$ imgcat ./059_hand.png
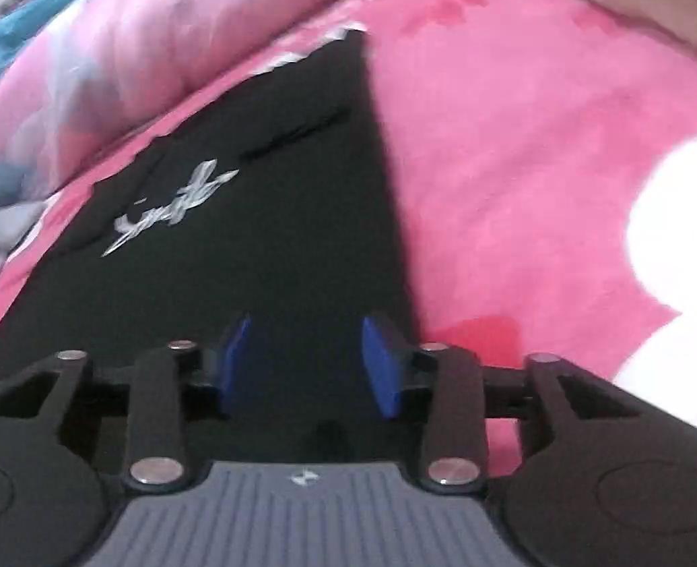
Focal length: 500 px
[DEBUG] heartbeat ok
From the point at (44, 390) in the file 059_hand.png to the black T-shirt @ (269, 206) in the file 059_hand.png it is 10 inches.
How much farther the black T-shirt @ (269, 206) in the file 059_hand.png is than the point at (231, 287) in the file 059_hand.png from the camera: 2 inches.
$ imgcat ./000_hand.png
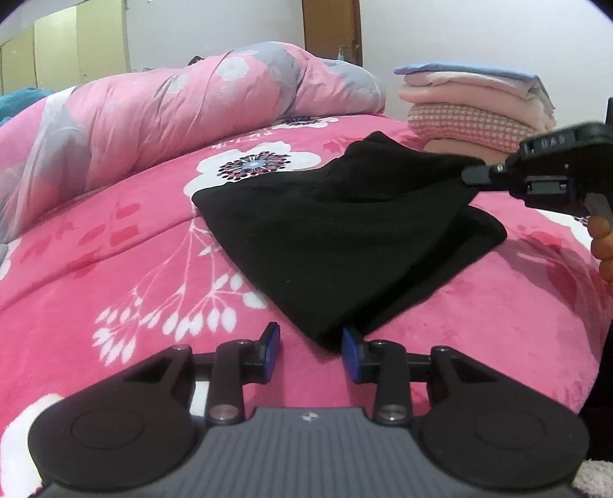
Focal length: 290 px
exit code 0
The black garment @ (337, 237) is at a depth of 8 inches.
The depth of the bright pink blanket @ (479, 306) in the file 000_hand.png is 7 inches.
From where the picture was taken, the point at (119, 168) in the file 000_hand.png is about 19 inches away.
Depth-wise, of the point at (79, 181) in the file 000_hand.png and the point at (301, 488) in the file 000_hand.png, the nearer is the point at (301, 488) in the file 000_hand.png.
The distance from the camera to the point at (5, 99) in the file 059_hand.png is 29 inches.
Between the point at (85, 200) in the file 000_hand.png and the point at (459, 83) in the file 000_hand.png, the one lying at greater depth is the point at (85, 200) in the file 000_hand.png.
